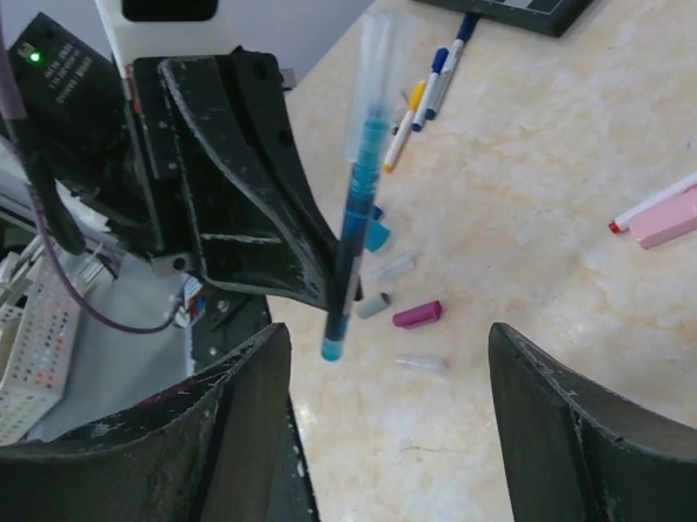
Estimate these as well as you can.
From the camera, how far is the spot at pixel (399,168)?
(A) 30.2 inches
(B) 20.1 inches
B
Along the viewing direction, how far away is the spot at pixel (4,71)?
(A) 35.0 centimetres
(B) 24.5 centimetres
B
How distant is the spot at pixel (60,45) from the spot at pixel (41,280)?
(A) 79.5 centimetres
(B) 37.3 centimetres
A
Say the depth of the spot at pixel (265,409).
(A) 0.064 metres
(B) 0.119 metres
B
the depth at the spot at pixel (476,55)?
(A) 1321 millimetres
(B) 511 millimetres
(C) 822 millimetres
B
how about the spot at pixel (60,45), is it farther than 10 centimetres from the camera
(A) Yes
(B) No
A
